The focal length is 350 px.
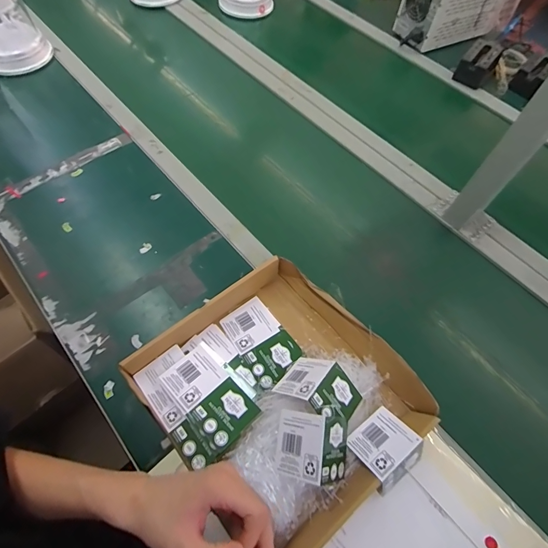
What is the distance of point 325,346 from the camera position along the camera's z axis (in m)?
0.522

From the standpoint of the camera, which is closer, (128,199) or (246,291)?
(246,291)

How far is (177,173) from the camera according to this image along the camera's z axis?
71.0 centimetres

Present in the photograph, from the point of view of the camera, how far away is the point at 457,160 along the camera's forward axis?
91.3 cm

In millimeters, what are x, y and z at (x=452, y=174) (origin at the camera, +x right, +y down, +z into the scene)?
(464, -258, 919)

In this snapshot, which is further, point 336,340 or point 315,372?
point 336,340

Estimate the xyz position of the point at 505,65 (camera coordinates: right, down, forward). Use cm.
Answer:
(60.5, -54.7, 92.6)

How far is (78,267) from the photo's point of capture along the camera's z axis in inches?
22.90

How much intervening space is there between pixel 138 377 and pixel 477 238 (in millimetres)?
621

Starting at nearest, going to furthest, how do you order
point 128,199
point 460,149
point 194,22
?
1. point 128,199
2. point 460,149
3. point 194,22

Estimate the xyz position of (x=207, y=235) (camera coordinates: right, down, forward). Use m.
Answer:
(-0.118, -0.067, 0.625)

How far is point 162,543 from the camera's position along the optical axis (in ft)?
0.934

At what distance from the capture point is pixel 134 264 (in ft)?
1.934

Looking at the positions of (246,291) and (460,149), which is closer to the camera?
(246,291)

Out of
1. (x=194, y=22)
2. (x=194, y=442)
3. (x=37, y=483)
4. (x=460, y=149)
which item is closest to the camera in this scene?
(x=37, y=483)

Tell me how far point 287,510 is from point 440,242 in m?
0.523

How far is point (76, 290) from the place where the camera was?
22.03 inches

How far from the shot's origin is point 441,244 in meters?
0.673

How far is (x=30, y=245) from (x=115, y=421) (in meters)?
0.340

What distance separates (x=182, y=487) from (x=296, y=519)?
0.558ft

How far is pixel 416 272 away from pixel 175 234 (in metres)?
0.465

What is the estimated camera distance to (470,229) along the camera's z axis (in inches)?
25.96

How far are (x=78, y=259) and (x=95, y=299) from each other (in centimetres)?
8.8
